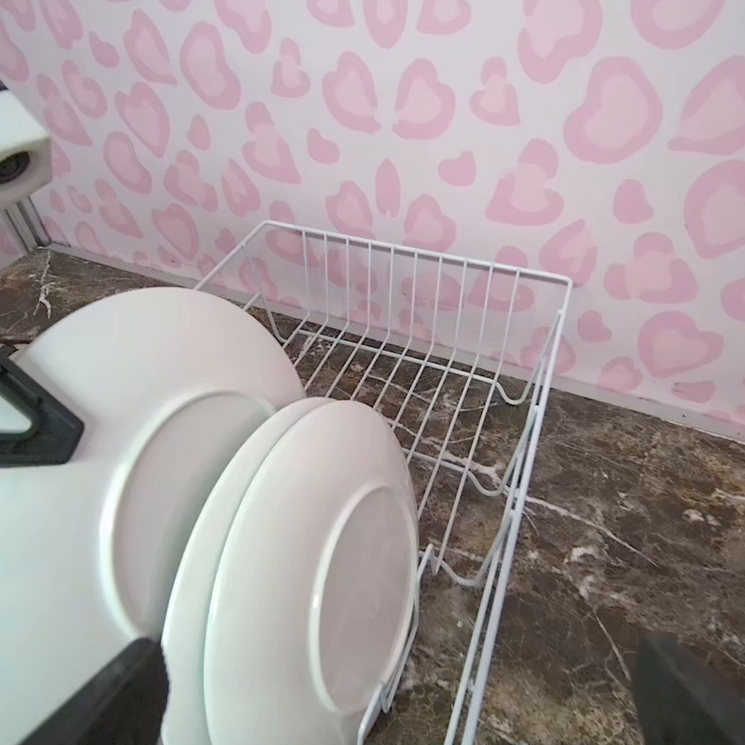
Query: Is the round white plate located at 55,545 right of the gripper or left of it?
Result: left
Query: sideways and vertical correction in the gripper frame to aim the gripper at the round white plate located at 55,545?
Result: left 4.7 in / down 1.4 in
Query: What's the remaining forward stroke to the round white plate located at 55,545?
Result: 2.6 in
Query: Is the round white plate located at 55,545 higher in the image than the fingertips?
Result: yes
